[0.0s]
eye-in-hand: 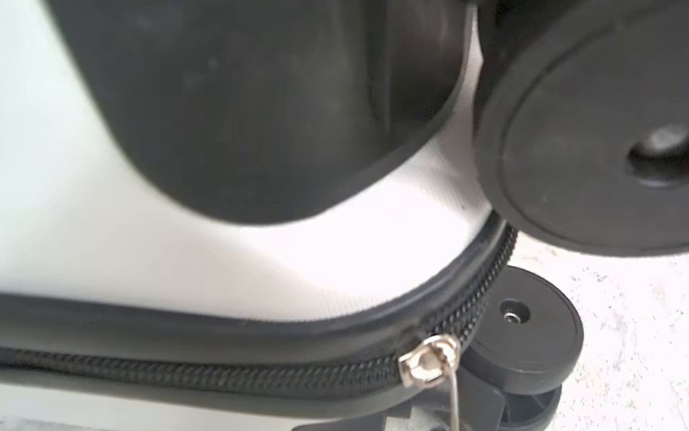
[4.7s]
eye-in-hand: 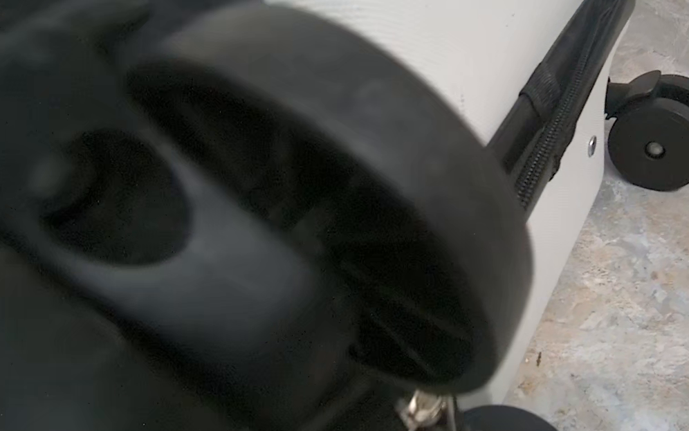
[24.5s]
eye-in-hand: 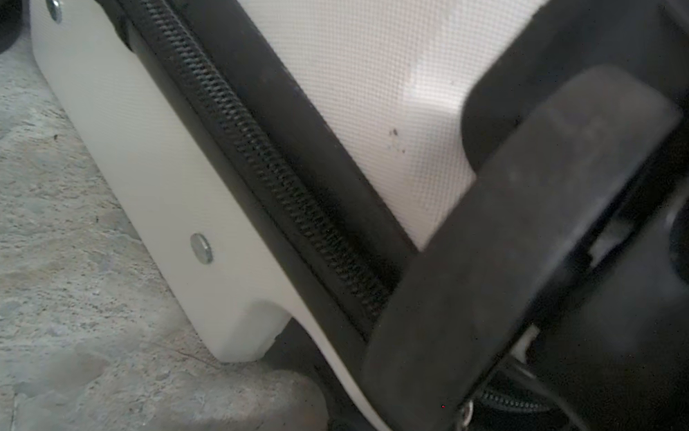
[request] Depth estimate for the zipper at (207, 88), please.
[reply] 4.4 inches.
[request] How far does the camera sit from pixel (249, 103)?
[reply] 4.3 inches.
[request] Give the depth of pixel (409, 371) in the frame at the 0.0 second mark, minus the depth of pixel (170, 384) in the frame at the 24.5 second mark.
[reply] -3.5 inches.
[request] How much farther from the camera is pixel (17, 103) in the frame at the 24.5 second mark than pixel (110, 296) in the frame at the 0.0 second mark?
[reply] 5.0 inches.
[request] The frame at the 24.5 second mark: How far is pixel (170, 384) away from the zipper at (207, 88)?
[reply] 4.6 inches.
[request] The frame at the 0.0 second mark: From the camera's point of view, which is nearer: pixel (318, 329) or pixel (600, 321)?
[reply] Pixel (318, 329).
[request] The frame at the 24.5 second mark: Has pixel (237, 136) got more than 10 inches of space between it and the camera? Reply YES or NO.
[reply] NO.
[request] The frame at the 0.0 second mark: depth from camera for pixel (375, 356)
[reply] 4.0 inches.
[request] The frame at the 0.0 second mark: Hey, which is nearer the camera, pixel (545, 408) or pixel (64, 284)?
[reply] Pixel (64, 284).
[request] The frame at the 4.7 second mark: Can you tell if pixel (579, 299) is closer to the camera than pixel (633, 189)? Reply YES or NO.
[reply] YES.
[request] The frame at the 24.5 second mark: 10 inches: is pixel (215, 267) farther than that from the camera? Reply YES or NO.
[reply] NO.
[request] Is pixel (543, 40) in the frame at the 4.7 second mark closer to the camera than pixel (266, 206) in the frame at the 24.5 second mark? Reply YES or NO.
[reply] NO.
